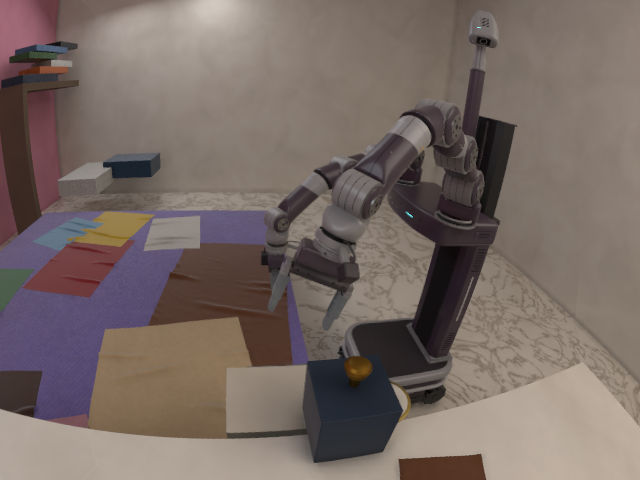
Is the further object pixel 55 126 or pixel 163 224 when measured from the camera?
pixel 55 126

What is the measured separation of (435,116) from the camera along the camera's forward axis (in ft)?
1.782

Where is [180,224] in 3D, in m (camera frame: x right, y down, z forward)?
(-1.020, -0.113, 2.271)

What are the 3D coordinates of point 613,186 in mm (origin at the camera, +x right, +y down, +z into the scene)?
(2079, -379, 1668)

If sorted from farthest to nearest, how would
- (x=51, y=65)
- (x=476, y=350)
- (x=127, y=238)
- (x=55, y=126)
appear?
(x=55, y=126)
(x=51, y=65)
(x=127, y=238)
(x=476, y=350)

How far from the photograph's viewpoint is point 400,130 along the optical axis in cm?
51.7

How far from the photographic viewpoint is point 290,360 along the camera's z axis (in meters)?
1.244

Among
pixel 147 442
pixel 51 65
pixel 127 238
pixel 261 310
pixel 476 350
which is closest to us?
pixel 147 442

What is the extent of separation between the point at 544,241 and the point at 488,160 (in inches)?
78.28

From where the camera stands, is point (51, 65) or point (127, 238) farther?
point (51, 65)

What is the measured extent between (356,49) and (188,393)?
3659 millimetres

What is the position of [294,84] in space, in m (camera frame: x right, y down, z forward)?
(-0.283, -1.726, 3.387)

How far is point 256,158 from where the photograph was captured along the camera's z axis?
3.685m

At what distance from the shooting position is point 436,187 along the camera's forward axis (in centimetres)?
122.2

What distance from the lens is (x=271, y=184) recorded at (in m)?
3.861

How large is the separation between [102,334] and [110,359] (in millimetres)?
174

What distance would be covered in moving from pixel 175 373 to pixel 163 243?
1.110m

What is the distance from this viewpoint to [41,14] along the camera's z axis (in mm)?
2039

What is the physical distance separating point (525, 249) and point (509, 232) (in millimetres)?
271

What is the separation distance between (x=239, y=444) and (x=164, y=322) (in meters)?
1.040

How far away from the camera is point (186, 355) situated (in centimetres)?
118.6

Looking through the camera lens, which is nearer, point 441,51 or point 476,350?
point 476,350

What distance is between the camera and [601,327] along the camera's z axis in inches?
68.56
